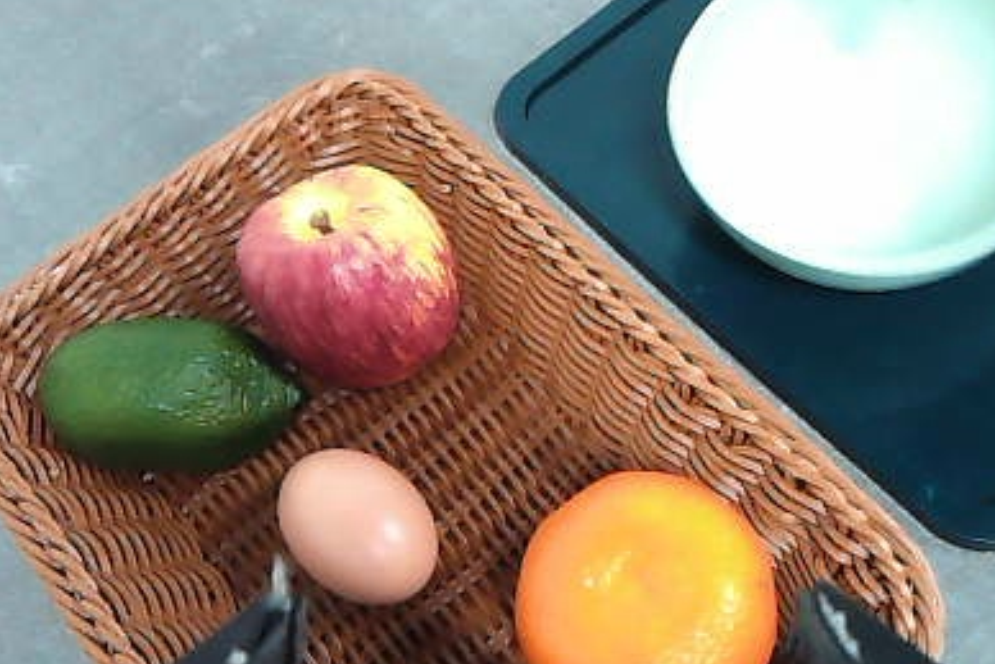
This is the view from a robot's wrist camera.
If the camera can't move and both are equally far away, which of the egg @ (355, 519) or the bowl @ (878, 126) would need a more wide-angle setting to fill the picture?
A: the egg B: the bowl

B

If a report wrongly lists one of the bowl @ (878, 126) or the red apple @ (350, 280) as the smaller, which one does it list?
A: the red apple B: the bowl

B

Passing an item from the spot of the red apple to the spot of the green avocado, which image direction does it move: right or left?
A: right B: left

B

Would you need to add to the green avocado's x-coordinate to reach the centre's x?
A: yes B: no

A

